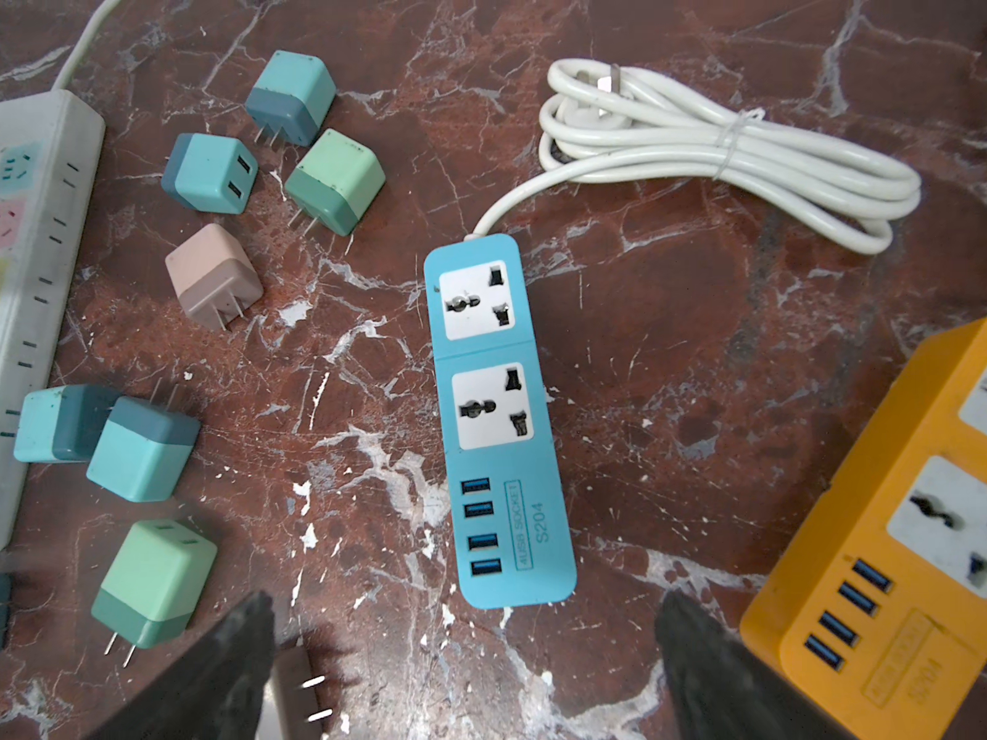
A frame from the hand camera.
Would the jaws have to travel up or down in the wrist-cam image to be aimed directly at the pink plug @ column 293, row 692? Move the hand down.
How far forward along the gripper's axis does the pink plug @ column 293, row 692 sit relative to the gripper's fingertips? Around 47 mm to go.
Teleop check — nudging the hand 200 mm forward, would it still be short of the blue power strip @ column 492, row 417? Yes or no? No.
Is the orange power strip @ column 921, row 531 rightward of where the gripper currently is? Yes or no? Yes.
Do we move right or left to line up with the pink plug @ column 293, row 692? For the pink plug @ column 293, row 692, it's left.
If we only count the gripper's forward direction, how far is the orange power strip @ column 921, row 531 from the fingertips? I'd say 50 mm.
